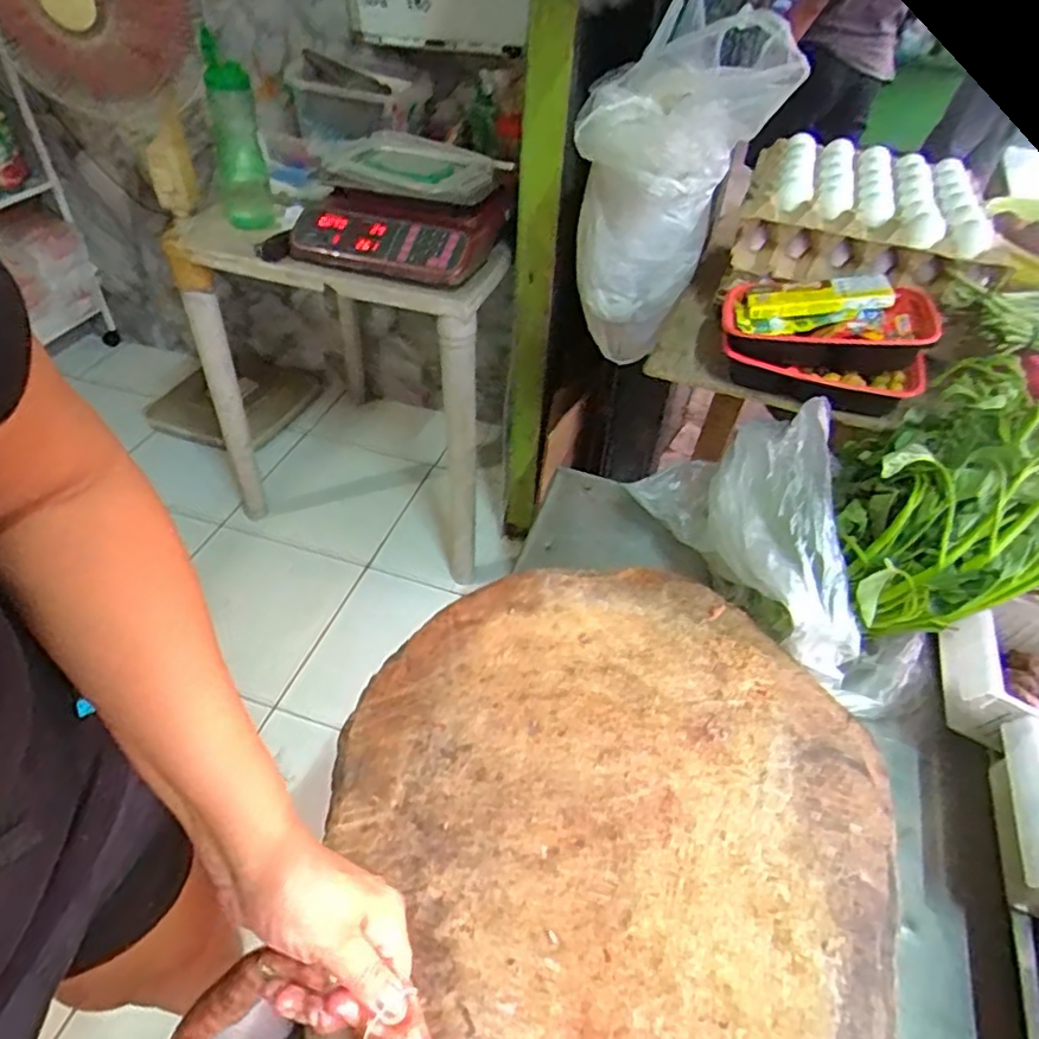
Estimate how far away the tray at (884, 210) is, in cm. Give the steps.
Edge pixels: (736, 228), (1005, 256)
True size ≈ 35.6 cm
Size in pixels = sqrt((1005 - 736)^2 + (256 - 228)^2) = 270 px
Focal length ≈ 690 px
Depth = focal length * true size / size in pixels = 690 * 35.6 / 270 = 91.0 cm
